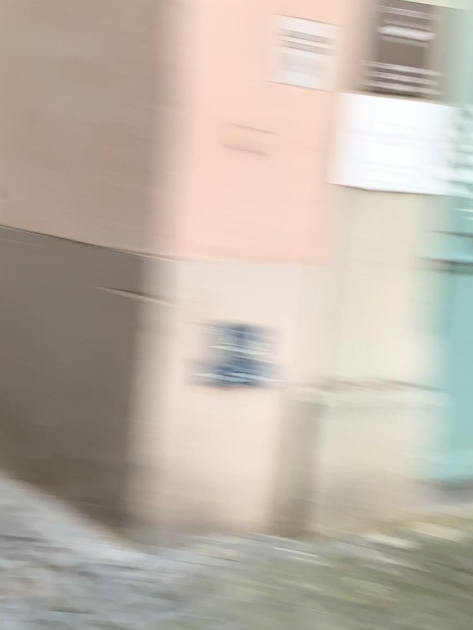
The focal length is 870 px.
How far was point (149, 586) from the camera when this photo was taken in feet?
8.01

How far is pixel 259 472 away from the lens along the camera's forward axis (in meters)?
2.78

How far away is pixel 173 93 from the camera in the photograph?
2.62 metres

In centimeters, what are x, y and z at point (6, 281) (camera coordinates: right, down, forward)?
(-72, -11, 269)

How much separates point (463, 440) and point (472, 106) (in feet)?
3.80

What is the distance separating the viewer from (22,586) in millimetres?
2385

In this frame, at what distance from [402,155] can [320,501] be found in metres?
1.15

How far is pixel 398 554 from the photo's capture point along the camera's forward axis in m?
2.77

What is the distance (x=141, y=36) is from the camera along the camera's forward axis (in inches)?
96.4

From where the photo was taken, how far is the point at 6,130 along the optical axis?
2.63m

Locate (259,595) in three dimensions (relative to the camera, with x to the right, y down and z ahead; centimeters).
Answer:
(7, 79, 245)

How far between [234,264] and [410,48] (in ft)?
2.73

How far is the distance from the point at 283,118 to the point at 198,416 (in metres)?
0.97

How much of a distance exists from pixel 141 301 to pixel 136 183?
356 mm

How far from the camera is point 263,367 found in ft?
9.06

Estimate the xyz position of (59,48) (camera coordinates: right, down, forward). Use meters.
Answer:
(-0.50, -0.76, 2.46)

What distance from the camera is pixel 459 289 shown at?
10.2 feet

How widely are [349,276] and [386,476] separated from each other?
67 centimetres
